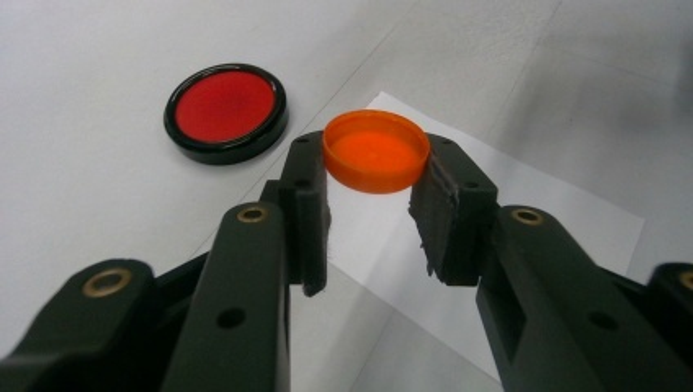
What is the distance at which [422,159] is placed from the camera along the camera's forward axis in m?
0.085

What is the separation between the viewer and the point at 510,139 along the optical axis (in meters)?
0.198

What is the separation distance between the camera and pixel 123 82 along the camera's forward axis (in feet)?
0.754

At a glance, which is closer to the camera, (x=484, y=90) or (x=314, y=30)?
(x=484, y=90)

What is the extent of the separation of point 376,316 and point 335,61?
0.166 metres

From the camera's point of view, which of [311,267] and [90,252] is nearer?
[311,267]

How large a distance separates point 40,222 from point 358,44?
0.212 m

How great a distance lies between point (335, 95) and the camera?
0.719 ft

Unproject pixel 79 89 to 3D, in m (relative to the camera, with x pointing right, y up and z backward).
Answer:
(-0.173, 0.070, -0.228)

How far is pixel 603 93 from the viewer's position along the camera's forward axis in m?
0.215

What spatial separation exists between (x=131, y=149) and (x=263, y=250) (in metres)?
0.177

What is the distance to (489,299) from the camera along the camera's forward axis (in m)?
0.077

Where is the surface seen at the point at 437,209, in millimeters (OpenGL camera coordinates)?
(22, -3, -86)

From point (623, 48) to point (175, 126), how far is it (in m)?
0.289

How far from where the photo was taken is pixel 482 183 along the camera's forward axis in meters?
0.078

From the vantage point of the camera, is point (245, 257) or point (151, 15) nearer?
point (245, 257)

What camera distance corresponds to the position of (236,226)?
7.0cm

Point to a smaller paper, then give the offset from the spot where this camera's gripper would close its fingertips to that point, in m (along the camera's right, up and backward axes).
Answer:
(574,216), offset (0.107, -0.014, -0.065)

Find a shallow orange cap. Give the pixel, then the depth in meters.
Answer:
(376, 151), 0.086 meters
